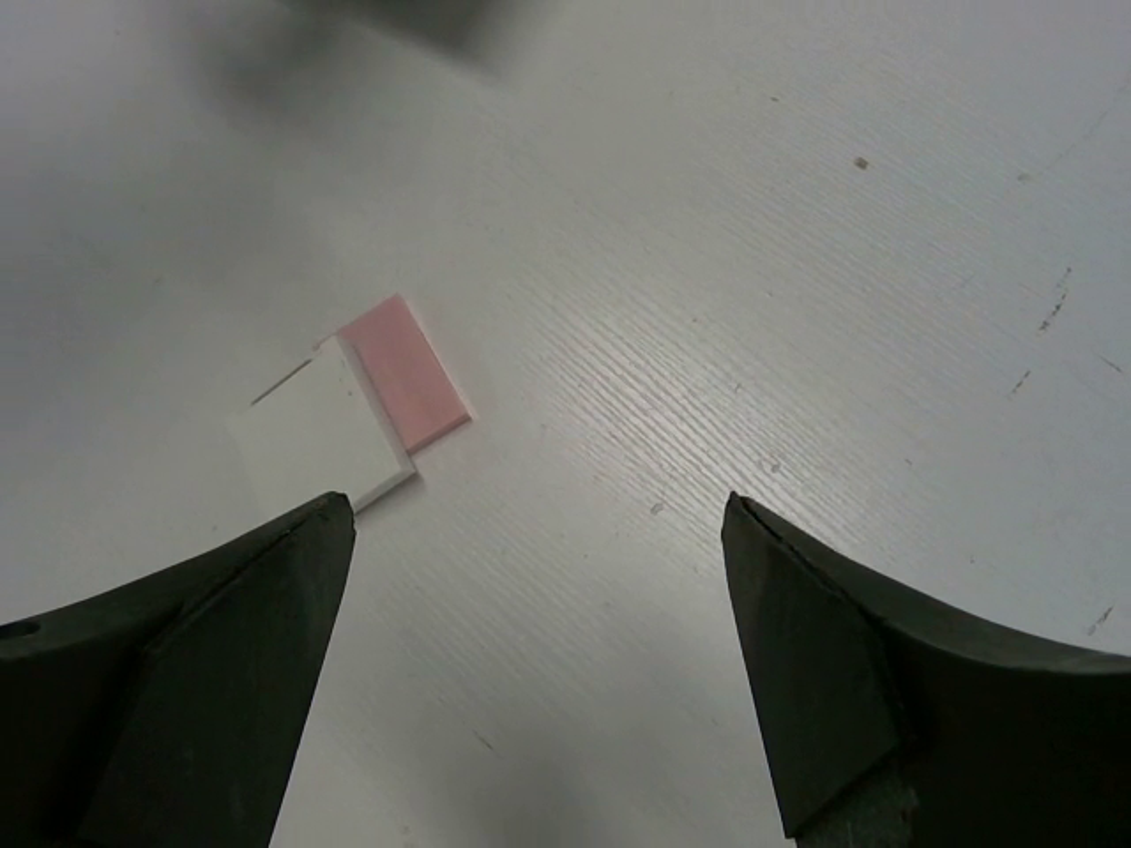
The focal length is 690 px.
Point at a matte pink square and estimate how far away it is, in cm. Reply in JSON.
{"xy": [417, 396], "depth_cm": 33.3}
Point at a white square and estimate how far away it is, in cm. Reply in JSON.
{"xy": [315, 437], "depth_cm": 32.5}
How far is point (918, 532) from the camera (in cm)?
30.0
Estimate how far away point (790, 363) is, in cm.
32.2
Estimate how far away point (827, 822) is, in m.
0.092
